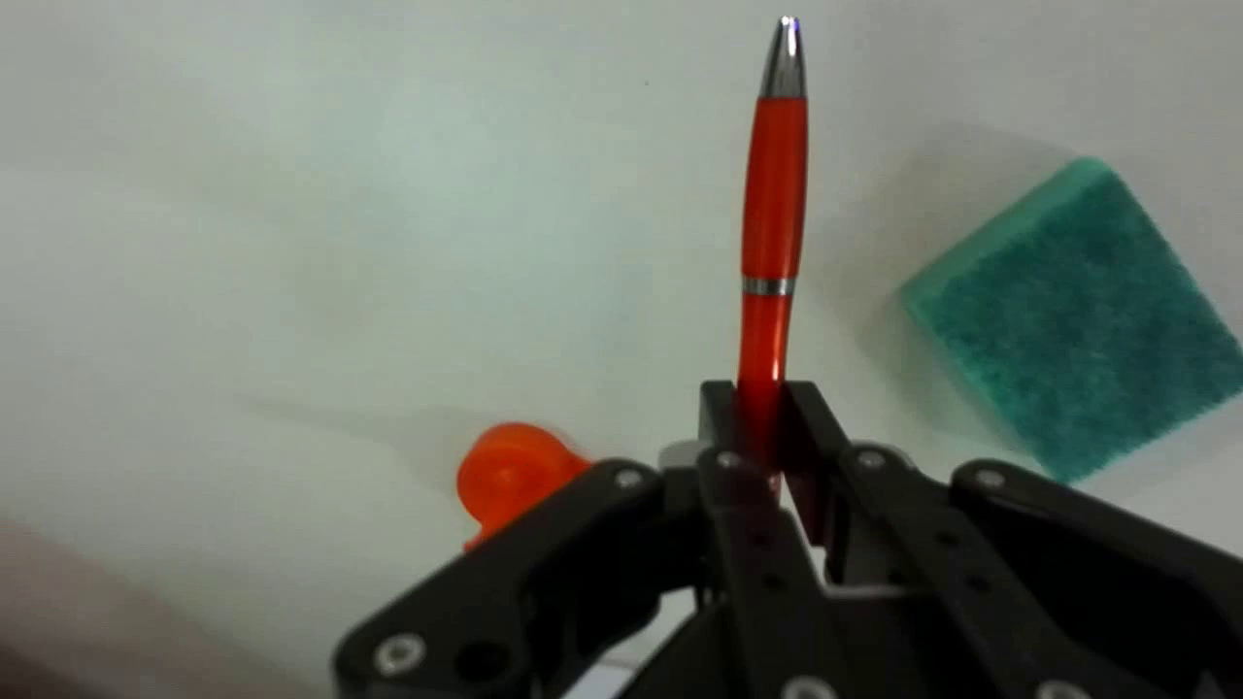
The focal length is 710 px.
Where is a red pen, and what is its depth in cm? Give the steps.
Location: (774, 193)
Edge pixels: (742, 241), (801, 244)
Size in pixels = sqrt((801 - 742)^2 + (244 - 241)^2) = 59 px
Real size ≈ 1.2 cm
Depth = focal length * real size / size in pixels = 710 * 1.2 / 59 = 14.4 cm
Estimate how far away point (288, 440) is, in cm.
28.7
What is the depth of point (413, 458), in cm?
28.1
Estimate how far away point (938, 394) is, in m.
0.237
